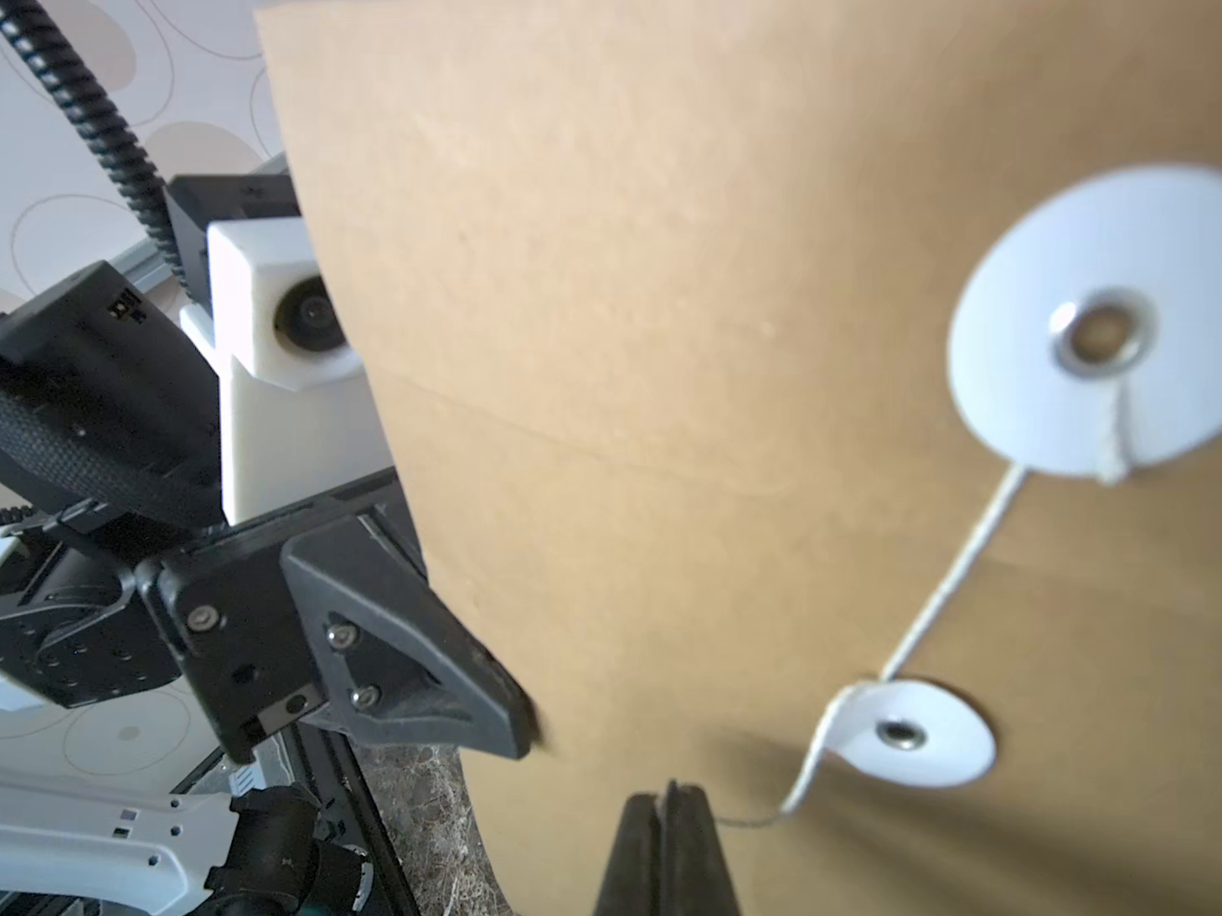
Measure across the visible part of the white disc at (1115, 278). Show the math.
Actual size ≈ 2.3 cm
Opposite edges: (1088, 180), (1166, 459)
Apparent size = sqrt((1166 - 1088)^2 + (459 - 180)^2) = 290 px
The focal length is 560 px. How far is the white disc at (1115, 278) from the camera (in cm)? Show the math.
Distance = focal length * actual size / apparent size = 560 * 2.3 / 290 = 4.4 cm
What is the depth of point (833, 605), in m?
0.076
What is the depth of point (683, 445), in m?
0.073
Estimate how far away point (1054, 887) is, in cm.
8.5
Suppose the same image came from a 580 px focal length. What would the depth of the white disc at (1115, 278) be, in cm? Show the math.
Distance = focal length * actual size / apparent size = 580 * 2.3 / 290 = 4.6 cm
